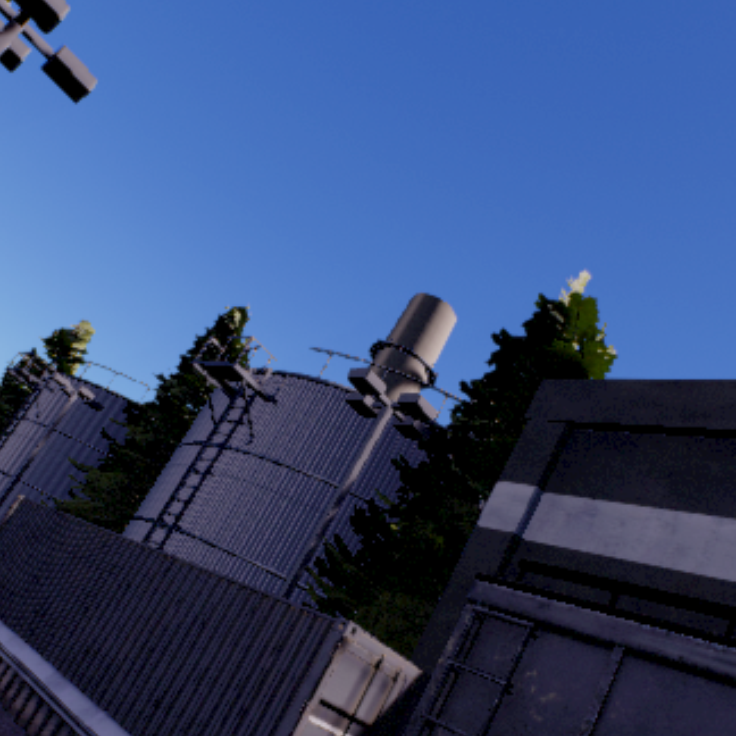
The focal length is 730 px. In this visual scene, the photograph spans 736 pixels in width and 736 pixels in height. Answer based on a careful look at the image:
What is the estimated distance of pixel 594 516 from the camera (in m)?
12.4

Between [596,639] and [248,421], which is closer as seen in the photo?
[596,639]

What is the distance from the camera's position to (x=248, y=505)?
2154cm

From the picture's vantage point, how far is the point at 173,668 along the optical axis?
29.8 ft

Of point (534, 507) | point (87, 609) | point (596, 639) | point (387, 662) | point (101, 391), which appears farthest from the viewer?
point (101, 391)

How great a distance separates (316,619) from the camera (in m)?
8.06

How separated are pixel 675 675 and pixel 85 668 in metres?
8.92

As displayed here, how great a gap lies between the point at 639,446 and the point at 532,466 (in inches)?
77.6

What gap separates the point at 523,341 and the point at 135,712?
14182 millimetres

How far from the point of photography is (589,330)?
65.2ft

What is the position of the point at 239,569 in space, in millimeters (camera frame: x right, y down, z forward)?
(-3721, 5925, 20317)

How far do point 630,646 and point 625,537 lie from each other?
276 inches

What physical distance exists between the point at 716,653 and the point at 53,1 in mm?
11622

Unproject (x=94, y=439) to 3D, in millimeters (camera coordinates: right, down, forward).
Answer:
(-13897, 3942, 36940)

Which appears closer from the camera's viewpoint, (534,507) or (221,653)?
(221,653)

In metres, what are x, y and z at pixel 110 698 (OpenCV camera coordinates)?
(-3.63, 4.67, 9.53)

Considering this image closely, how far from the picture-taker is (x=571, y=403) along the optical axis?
14149 millimetres

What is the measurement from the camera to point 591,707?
500 centimetres

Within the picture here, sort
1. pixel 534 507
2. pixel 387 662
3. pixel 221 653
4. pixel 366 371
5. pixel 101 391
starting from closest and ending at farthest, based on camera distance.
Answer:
1. pixel 387 662
2. pixel 221 653
3. pixel 534 507
4. pixel 366 371
5. pixel 101 391

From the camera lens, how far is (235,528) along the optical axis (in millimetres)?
21207

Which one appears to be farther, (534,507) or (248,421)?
(248,421)

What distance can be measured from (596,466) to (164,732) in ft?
28.2

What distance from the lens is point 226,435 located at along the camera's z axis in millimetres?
23399
